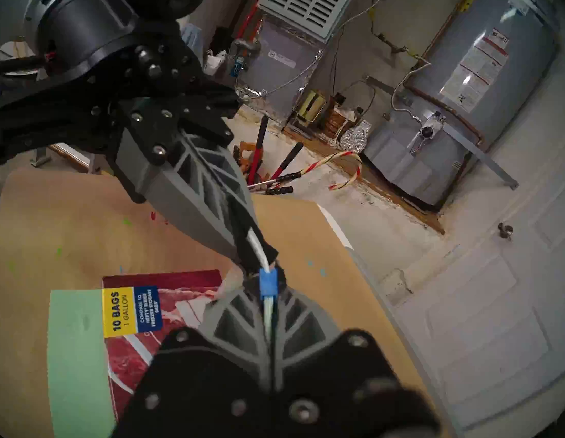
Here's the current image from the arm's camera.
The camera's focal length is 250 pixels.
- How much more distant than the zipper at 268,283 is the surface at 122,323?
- Around 2.9 in, I think.
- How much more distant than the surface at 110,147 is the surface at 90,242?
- Around 3.9 in, I think.
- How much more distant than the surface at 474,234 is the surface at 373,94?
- Around 10.3 in, I think.
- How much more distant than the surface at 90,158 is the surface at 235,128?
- Around 10.8 in, I think.
